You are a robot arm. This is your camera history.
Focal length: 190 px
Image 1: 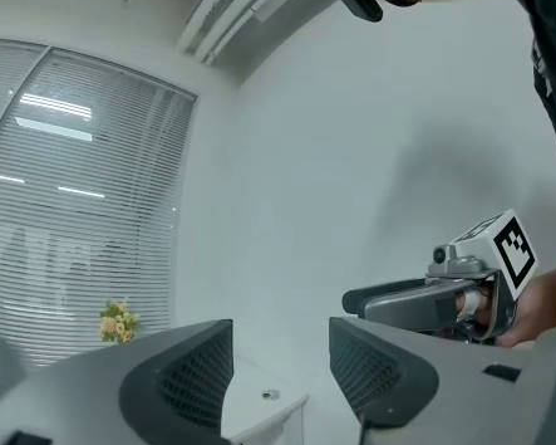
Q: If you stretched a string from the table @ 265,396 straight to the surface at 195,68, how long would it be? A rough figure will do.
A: About 1994 millimetres
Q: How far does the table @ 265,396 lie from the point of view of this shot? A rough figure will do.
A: About 518 millimetres
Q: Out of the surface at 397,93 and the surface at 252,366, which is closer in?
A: The surface at 397,93
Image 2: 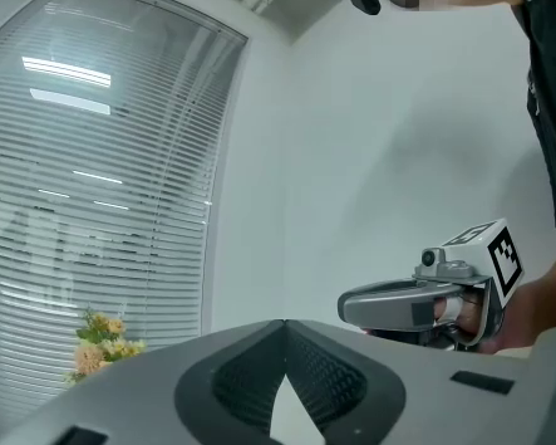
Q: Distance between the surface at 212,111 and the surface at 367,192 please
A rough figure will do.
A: About 645 millimetres
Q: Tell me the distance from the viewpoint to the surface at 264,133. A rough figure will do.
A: About 782 millimetres
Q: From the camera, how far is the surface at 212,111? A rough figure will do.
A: About 672 millimetres
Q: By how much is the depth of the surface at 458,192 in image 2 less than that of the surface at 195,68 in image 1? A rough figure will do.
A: 857 millimetres
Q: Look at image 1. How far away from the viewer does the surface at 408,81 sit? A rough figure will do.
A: About 462 millimetres
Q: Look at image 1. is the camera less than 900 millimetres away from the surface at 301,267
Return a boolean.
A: True
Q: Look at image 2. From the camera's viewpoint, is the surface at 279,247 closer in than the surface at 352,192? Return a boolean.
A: False
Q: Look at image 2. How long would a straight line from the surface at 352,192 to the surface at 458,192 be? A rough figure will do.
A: About 288 millimetres
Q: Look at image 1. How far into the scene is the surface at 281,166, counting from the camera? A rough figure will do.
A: About 851 millimetres
